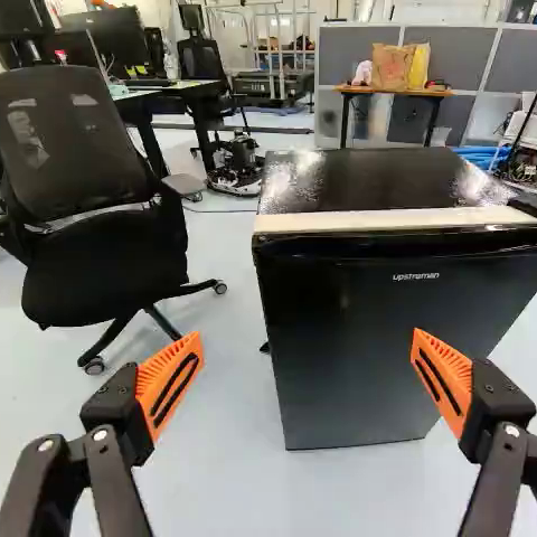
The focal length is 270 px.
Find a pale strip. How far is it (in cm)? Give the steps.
Location: (386, 219)
Endpoints: (254, 225), (529, 215)
Apparent size = sqrt((529 - 254)^2 + (225 - 215)^2) = 275 px
Physical size ≈ 41.3 cm
Distance = focal length * physical size / apparent size = 270 * 41.3 / 275 = 40.5 cm
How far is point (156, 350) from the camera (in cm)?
117.9
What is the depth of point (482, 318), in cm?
47.6
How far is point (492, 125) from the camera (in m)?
2.733
